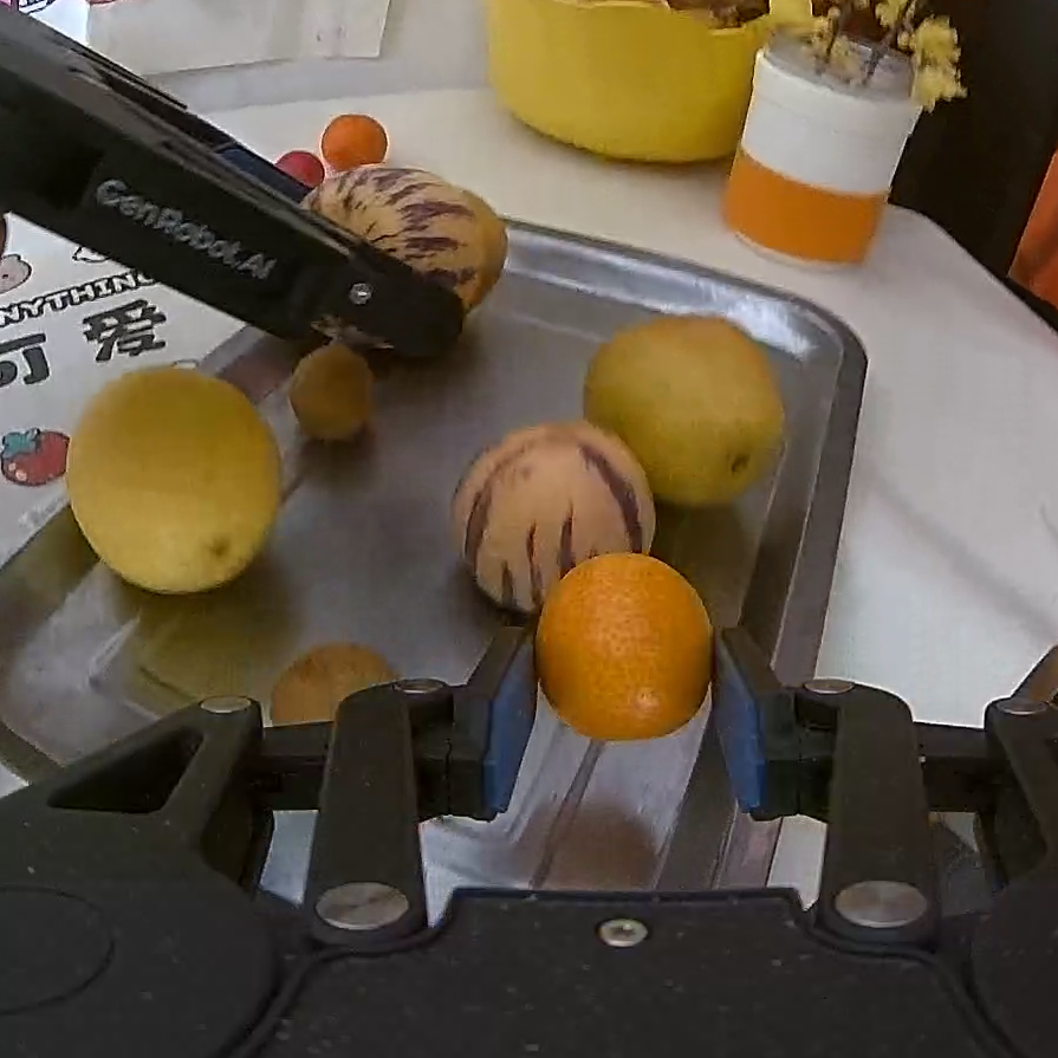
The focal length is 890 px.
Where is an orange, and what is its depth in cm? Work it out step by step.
Position in the image: (623, 638)
Opposite edges: (624, 553), (624, 740)
Apparent size = 740 - 553 = 187 px
Real size: about 3.1 cm
Depth = focal length * real size / apparent size = 890 * 3.1 / 187 = 14.8 cm
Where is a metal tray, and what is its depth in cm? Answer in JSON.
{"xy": [38, 660], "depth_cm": 18.1}
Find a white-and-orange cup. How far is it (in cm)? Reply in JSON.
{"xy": [820, 154], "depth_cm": 38.6}
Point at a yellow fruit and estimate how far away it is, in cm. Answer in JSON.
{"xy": [170, 452], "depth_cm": 18.6}
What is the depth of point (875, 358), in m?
0.37
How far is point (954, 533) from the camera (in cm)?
29.1
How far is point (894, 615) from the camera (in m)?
0.24
